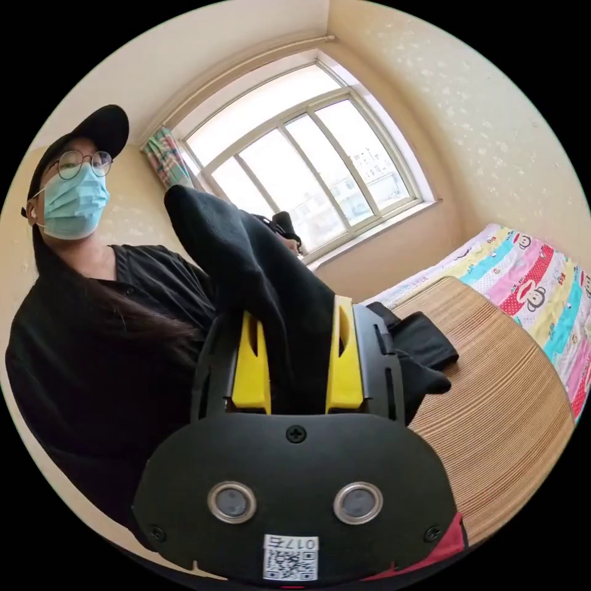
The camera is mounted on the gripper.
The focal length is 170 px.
depth of pixel (361, 196)
Answer in centimetres. ~127.7cm.
How far is pixel (326, 154) from me, looking through this camera? Answer in centimetres. ~113.8cm.
what depth is pixel (407, 170) at
Answer in centimetres. ~107.3cm.
What is the depth value of pixel (293, 196)? Answer in centimetres. ~134.2cm.
